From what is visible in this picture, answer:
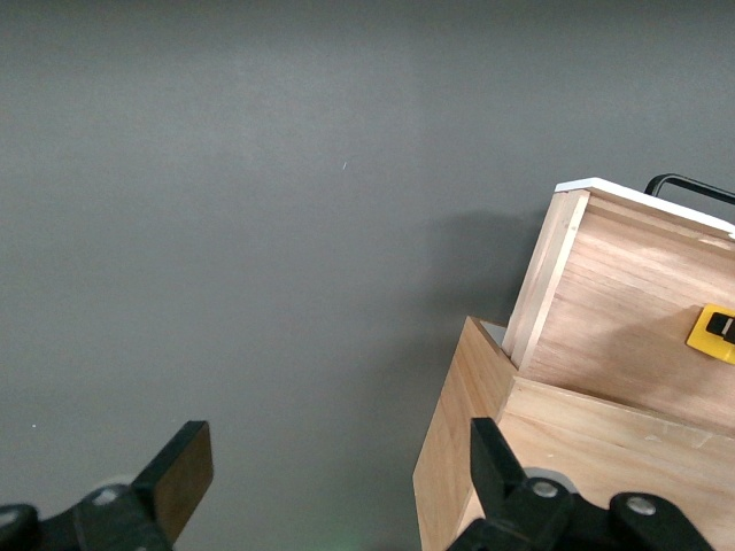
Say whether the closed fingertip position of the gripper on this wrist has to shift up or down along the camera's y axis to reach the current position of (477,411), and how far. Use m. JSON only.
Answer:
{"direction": "down", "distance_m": 0.075}

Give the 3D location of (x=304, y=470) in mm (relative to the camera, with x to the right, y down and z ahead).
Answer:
(-98, 280, 655)

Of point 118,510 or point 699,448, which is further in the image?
point 699,448

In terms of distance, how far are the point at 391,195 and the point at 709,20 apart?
424mm

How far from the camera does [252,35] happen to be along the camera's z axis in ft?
1.737

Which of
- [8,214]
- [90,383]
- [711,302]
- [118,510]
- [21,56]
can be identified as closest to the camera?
[118,510]

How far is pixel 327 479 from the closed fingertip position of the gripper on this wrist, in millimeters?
548

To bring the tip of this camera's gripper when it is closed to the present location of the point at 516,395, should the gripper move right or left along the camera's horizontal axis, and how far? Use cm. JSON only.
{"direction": "right", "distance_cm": 14.0}

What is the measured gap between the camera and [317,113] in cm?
54.8

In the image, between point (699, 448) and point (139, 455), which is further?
point (139, 455)

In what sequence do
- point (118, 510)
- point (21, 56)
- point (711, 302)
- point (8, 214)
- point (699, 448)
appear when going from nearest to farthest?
point (118, 510)
point (699, 448)
point (711, 302)
point (21, 56)
point (8, 214)

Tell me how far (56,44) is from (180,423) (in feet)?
1.687

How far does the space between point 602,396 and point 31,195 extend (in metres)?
0.742

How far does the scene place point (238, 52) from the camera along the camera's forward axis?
533mm

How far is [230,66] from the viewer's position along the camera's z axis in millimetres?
537

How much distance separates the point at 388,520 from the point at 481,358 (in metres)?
0.339

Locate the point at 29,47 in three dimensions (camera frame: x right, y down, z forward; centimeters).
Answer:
(-41.3, -28.1, 53.5)

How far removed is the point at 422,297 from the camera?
1.960 feet

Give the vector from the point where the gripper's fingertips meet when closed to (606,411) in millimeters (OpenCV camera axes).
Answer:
(223, 56, 234)

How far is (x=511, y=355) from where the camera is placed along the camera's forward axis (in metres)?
0.454

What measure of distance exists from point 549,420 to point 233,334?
16.22 inches

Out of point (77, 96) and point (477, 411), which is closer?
point (477, 411)

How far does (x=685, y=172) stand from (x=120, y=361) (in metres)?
0.793

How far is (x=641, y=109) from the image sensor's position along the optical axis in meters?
0.543

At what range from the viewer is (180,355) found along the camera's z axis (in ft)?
2.029

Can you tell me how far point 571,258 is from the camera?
0.464 m

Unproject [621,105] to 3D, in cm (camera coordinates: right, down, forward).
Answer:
(30.8, -21.6, 54.2)
